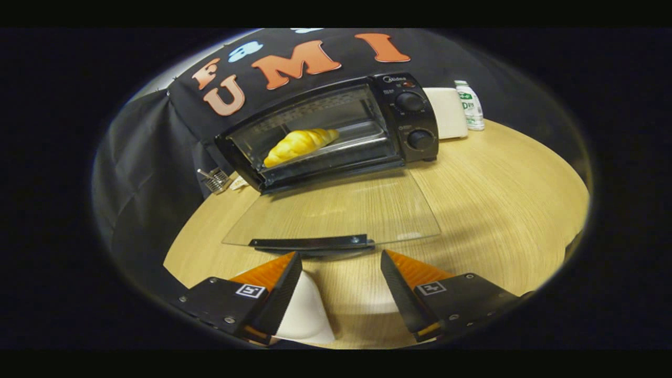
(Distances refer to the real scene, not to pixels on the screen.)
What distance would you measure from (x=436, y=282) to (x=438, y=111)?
373 mm

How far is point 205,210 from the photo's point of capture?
0.536m

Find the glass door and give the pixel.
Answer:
(336, 210)

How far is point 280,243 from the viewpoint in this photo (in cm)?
19.1

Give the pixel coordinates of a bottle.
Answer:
[469,105]

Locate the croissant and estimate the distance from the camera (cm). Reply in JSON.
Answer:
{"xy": [301, 146], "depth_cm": 26.7}

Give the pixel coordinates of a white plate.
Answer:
[306, 314]

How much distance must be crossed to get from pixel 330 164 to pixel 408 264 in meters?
0.243

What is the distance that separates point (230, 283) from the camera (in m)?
0.070

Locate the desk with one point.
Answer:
[499, 210]

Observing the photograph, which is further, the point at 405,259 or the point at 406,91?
the point at 406,91

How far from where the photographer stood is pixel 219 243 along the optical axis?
317 mm

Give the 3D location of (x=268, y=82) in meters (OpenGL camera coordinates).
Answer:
(-0.350, 0.632, -0.597)

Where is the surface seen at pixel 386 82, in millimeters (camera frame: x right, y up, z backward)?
(65, 181, -183)

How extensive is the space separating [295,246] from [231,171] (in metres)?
1.146

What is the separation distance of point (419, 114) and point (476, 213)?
17.8cm

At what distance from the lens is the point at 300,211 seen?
0.978 feet

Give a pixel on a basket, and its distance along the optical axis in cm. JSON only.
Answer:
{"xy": [214, 179], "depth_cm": 57.6}

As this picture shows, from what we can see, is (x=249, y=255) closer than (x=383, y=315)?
No

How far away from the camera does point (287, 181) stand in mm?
335

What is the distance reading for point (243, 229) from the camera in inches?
12.30

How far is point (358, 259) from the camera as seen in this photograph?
0.616ft

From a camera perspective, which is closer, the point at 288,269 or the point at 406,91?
the point at 288,269
